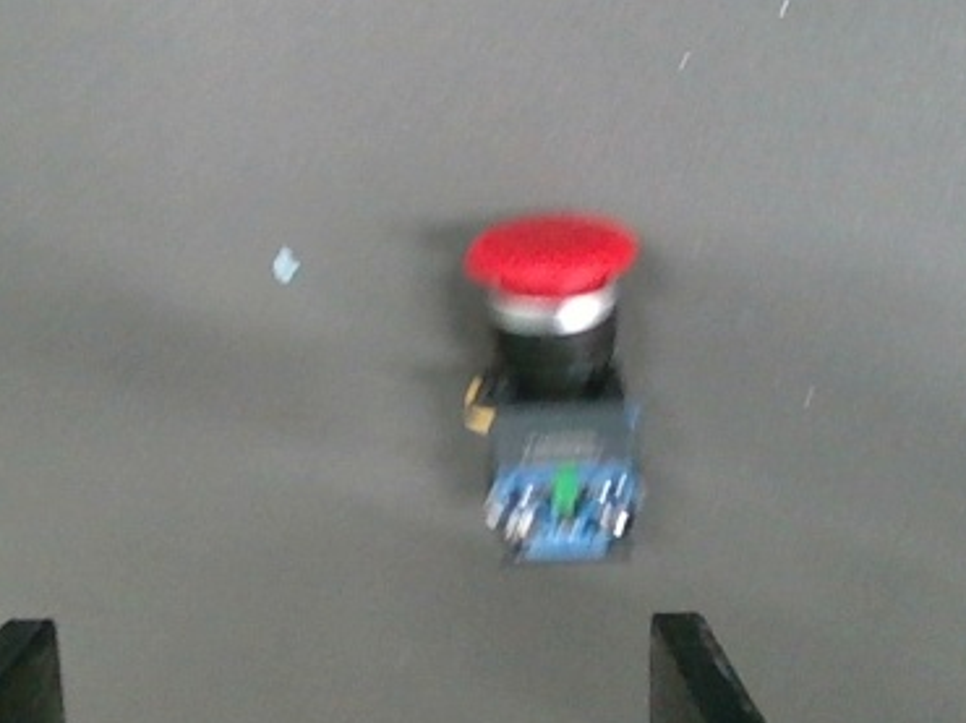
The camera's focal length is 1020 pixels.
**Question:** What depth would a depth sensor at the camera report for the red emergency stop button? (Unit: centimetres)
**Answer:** About 22.4 cm.

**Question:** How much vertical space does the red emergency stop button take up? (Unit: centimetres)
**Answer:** About 3.4 cm.

